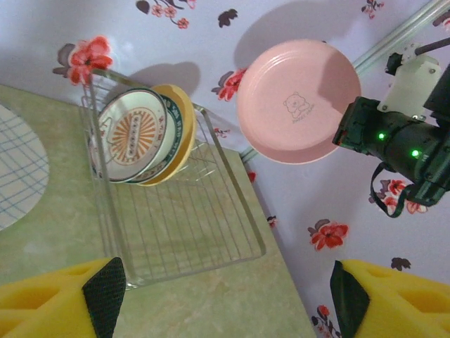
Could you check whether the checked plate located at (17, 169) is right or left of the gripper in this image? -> Left.
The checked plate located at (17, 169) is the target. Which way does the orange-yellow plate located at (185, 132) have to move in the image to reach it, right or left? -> Left.
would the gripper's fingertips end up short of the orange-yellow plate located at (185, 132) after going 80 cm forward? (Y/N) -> N.
